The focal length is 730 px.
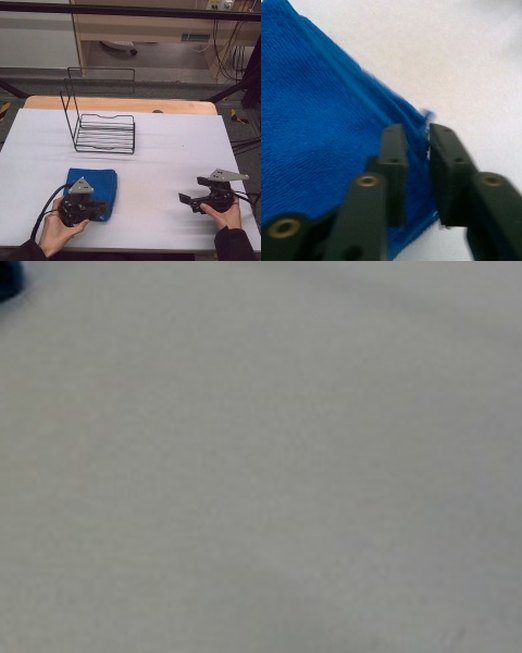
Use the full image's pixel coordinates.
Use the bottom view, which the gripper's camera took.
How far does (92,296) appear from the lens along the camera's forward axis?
0.875ft

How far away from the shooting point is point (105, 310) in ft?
0.85

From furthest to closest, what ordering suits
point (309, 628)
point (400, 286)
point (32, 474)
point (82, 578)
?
point (400, 286)
point (32, 474)
point (82, 578)
point (309, 628)

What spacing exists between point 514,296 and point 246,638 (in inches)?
5.10

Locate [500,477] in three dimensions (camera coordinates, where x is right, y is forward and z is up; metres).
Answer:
(0.056, 0.172, -0.005)

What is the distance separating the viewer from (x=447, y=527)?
0.543 feet

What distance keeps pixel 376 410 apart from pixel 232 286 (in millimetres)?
81

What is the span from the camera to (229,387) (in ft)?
0.71

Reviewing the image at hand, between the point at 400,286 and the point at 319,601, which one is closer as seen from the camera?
the point at 319,601

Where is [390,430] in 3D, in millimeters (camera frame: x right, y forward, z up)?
(33, 190, 7)

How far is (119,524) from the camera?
189 mm

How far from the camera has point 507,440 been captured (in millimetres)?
179

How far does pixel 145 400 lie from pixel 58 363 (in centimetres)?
4.2

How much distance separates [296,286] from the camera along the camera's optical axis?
0.24 m

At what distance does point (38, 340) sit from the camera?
0.839 ft

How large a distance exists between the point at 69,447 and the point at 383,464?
9.2 centimetres

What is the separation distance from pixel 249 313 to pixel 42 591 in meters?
0.11

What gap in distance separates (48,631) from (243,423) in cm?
7.6

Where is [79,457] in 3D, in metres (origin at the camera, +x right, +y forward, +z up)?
(-0.052, 0.210, 0.000)

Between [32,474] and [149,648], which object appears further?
[32,474]

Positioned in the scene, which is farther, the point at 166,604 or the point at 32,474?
the point at 32,474

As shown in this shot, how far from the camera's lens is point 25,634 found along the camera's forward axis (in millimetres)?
170

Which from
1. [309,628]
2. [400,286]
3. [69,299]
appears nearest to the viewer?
[309,628]
